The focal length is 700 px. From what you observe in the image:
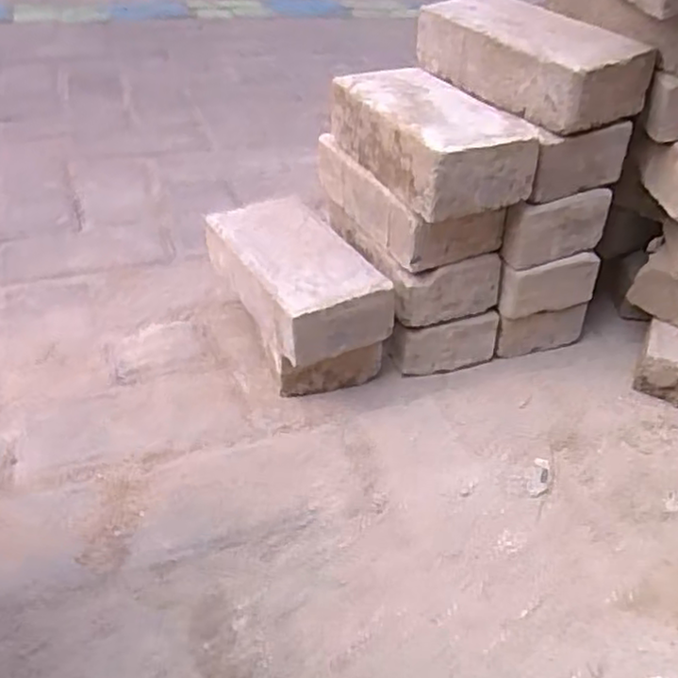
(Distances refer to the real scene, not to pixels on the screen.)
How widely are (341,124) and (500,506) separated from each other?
40.0 cm

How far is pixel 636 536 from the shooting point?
575mm

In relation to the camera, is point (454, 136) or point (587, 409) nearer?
point (454, 136)

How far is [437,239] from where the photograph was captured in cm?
62.9

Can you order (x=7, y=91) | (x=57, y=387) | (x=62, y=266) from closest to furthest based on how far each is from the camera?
(x=57, y=387) → (x=62, y=266) → (x=7, y=91)

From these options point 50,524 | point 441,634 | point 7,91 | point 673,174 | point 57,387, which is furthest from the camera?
point 7,91

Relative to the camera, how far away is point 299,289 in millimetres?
629

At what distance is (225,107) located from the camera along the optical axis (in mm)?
1251

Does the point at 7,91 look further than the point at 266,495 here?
Yes

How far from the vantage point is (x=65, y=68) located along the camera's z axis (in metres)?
1.413

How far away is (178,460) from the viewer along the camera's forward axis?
62.6 cm

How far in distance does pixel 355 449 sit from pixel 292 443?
0.059 metres

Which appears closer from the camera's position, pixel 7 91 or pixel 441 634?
pixel 441 634

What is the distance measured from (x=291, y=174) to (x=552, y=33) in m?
0.523

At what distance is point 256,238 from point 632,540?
44.4cm

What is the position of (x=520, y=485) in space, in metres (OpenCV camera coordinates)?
(0.164, 0.133, 0.616)

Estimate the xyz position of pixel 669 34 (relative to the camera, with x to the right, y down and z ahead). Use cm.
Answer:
(27.2, -25.0, 57.0)

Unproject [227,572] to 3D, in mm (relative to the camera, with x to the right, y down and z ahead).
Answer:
(-88, 186, 552)

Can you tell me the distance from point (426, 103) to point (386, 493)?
0.349 metres

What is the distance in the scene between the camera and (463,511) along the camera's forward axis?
0.590m

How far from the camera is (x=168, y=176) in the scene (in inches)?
41.69

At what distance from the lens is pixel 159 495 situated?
0.599 metres

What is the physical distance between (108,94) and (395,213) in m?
0.862
